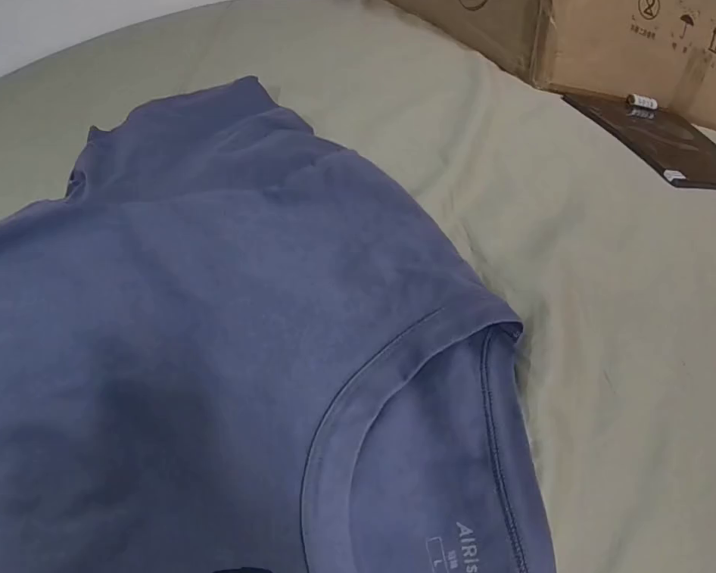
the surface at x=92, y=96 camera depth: 42.5 cm.
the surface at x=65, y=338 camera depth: 18.5 cm.
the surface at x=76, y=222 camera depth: 23.5 cm.
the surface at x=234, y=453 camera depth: 15.6 cm.
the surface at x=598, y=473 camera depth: 16.3 cm.
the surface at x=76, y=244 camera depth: 22.4 cm.
